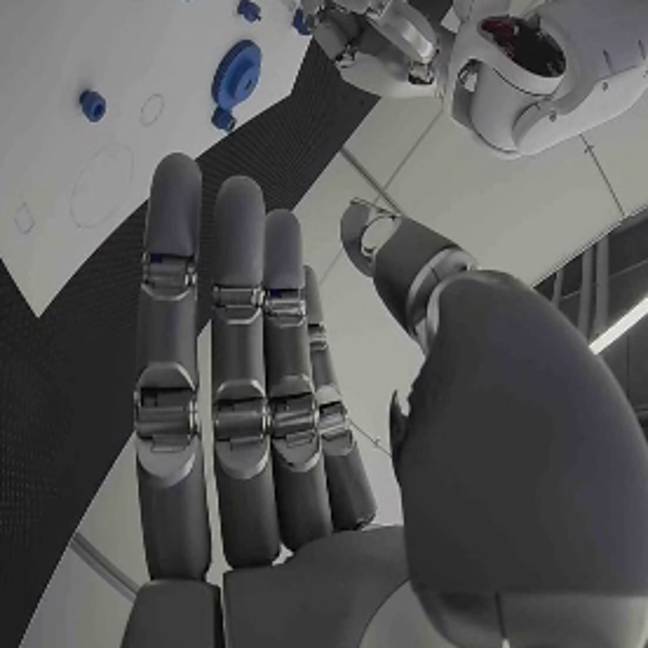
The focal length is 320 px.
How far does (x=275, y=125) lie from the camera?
19.62 inches

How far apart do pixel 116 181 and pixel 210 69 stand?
114 millimetres

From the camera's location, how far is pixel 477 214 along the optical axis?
152.9 cm

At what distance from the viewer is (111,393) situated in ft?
1.563

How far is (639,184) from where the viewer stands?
0.968m

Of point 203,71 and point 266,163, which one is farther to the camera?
point 266,163

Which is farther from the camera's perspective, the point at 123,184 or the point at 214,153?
the point at 214,153

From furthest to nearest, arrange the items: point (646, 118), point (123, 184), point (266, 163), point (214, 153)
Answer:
point (646, 118) → point (266, 163) → point (214, 153) → point (123, 184)

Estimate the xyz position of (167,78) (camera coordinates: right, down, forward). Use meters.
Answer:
(-0.131, -0.156, 0.216)

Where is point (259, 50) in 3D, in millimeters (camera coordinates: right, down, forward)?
(-74, -220, 280)

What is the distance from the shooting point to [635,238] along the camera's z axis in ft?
7.988

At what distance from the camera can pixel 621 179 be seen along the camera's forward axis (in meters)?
1.022

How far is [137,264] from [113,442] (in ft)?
1.321

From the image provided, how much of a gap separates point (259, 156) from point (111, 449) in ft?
1.853

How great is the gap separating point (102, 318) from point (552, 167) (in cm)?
174.3

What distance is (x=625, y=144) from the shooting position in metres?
0.948

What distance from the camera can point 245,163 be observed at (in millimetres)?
495

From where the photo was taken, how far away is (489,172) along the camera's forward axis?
1.439 metres

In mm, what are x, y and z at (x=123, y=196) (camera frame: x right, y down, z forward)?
(-187, -94, 258)

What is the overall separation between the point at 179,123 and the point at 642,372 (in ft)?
10.827

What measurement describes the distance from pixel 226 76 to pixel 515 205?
160.8cm

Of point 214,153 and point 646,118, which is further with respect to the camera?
point 646,118

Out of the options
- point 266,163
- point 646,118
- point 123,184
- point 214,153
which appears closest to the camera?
point 123,184
